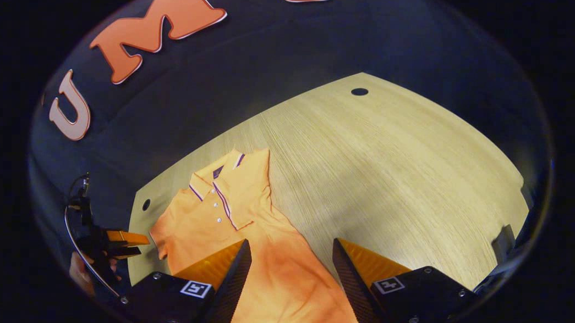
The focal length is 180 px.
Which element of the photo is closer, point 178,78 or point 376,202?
point 376,202

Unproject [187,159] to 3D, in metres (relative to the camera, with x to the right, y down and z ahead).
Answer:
(-0.351, -0.014, 0.550)

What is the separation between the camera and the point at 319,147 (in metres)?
0.363

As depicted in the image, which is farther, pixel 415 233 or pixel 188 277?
pixel 415 233

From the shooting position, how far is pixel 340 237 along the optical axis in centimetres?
22.5

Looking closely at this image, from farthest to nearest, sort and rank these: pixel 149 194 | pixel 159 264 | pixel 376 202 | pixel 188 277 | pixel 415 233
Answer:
pixel 149 194 > pixel 159 264 > pixel 376 202 > pixel 415 233 > pixel 188 277

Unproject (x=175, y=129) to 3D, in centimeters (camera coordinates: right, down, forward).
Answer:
(-35.9, -12.1, 48.0)

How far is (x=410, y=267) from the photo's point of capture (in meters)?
0.152

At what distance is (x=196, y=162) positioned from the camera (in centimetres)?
50.5

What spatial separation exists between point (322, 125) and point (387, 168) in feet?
0.650

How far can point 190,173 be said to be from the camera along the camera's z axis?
1.565 ft

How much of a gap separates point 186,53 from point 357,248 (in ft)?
1.796

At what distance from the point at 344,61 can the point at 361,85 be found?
0.120 m

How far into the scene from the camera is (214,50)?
1.133ft

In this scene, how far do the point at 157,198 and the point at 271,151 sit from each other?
429mm

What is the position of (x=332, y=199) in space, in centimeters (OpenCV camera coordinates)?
(7.2, 7.0, 27.3)

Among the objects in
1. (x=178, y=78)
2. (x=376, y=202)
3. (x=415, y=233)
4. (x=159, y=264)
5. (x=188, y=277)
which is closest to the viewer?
(x=188, y=277)

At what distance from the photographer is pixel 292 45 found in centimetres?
40.6

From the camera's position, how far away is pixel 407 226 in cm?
19.7

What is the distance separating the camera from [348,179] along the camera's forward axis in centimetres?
28.8

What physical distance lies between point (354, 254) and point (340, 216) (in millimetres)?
147

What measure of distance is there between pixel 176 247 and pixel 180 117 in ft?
1.363

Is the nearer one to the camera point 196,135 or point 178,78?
point 178,78
